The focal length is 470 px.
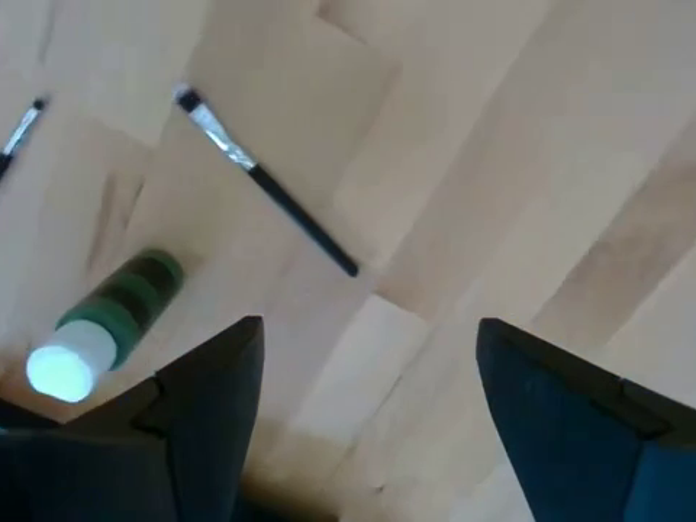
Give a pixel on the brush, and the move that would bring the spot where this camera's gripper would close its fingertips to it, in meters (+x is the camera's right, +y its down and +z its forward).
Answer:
(268, 180), offset (-0.049, -0.061, 0.140)

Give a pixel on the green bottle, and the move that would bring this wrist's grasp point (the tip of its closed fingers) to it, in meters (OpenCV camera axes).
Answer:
[109,319], offset (-0.112, 0.008, 0.093)

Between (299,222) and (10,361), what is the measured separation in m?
0.216

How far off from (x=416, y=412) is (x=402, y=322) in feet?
0.220

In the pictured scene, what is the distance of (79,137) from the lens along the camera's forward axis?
0.801 feet

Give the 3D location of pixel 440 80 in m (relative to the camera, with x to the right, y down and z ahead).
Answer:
(0.045, -0.089, 0.233)

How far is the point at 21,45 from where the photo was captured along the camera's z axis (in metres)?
0.228

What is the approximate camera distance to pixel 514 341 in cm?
9.2

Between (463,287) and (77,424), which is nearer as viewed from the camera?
(77,424)

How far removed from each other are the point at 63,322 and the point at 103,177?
92mm

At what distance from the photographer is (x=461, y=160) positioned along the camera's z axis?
0.248 metres

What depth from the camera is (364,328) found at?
28.5cm

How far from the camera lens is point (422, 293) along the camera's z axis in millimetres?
276

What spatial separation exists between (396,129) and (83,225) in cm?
18.4

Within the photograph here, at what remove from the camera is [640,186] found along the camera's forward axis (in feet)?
0.827

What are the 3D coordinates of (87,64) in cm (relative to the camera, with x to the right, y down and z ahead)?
(-13.2, -9.9, 23.1)

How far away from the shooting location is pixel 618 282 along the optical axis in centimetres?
27.2

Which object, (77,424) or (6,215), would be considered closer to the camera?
(77,424)

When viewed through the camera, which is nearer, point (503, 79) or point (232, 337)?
point (232, 337)
